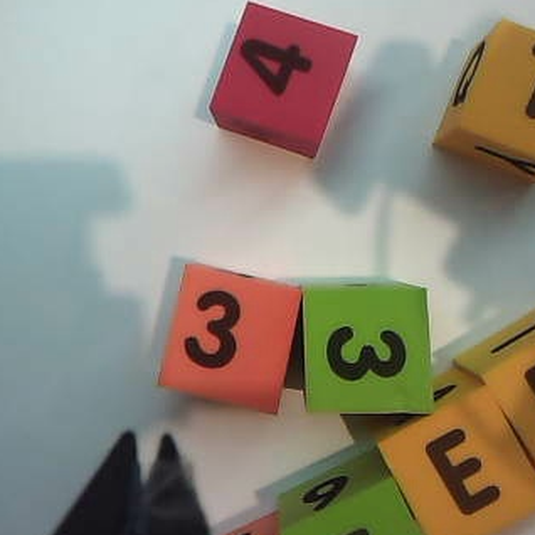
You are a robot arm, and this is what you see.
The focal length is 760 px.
1. Is the green block at column 352, row 323 too wide for the fingers, given they open to 0.024 metres?
(a) No
(b) Yes
(b) Yes
2. In this photo, with respect to the red-orange block at column 233, row 323, does the green block at column 352, row 323 appear left or right?
(a) left
(b) right
(b) right
3. In the robot's view, is the red-orange block at column 233, row 323 wider than 0.1 metres?
(a) Yes
(b) No
(b) No
